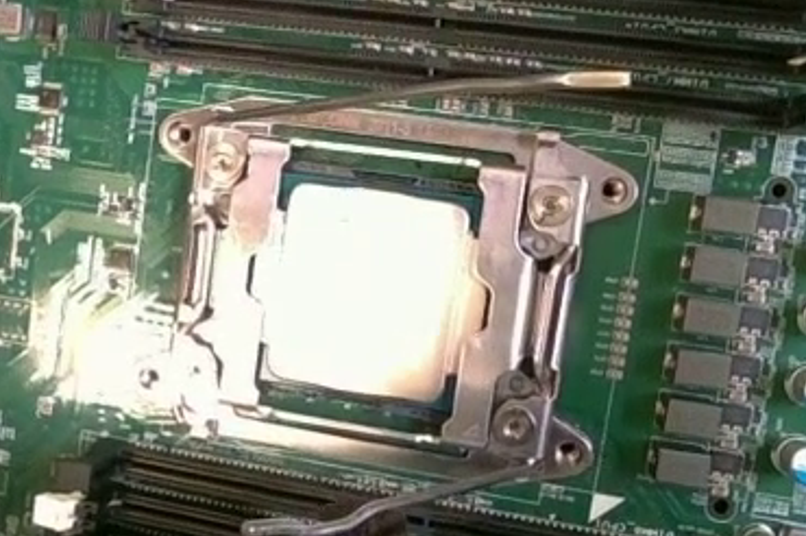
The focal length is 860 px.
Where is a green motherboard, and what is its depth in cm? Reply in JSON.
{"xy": [7, 271], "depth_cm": 20.4}
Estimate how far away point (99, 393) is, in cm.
20.2
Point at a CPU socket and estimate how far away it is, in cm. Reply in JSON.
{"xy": [375, 293], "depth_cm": 18.0}
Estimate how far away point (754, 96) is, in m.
0.169
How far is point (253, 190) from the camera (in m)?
0.184
